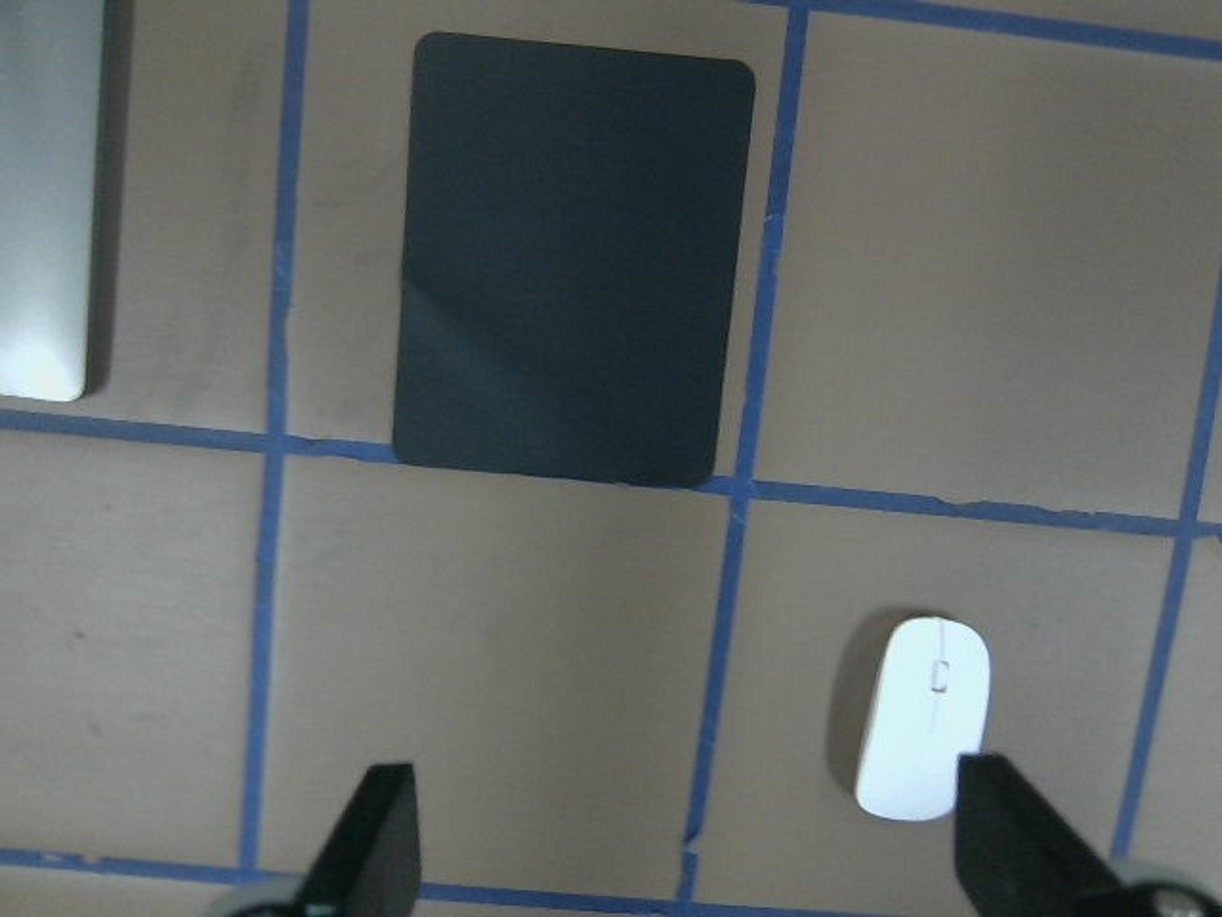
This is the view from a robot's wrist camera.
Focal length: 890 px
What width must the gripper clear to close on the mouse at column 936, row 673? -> 61 millimeters.
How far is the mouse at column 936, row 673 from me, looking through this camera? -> 465 millimeters.
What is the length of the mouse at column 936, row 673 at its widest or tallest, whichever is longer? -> 113 millimeters.
